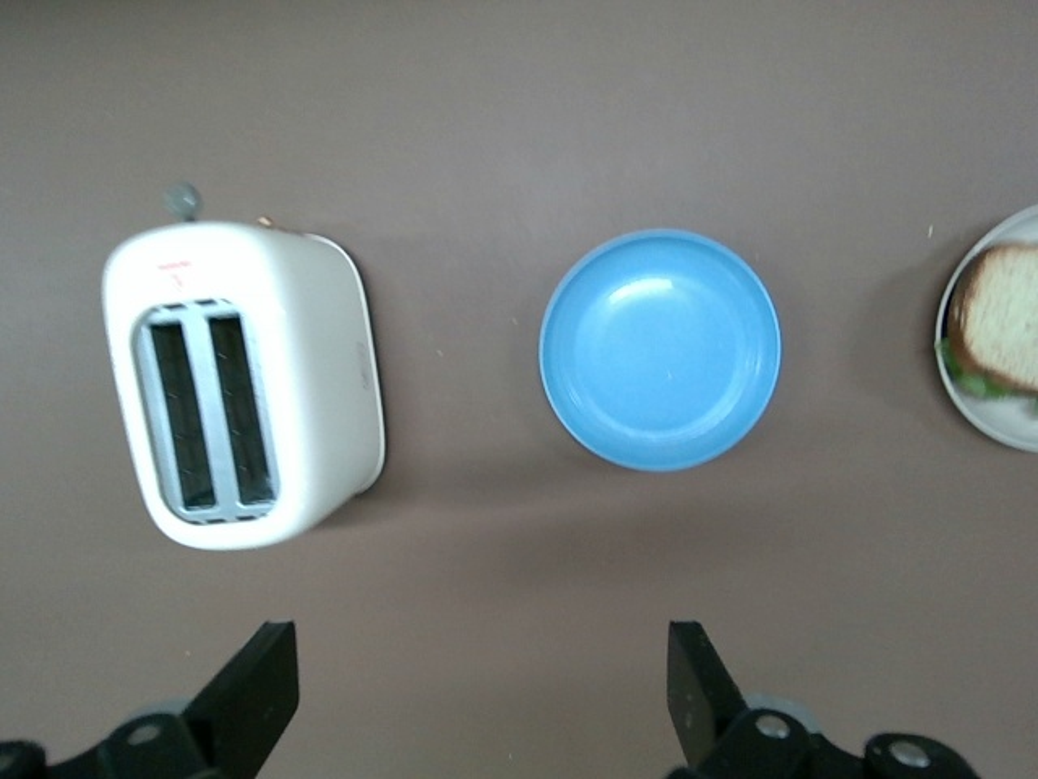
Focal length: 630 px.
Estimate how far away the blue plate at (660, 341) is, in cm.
51.9
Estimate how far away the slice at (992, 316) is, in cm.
48.8
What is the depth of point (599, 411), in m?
0.55
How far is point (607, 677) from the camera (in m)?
0.59
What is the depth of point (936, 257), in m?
0.52
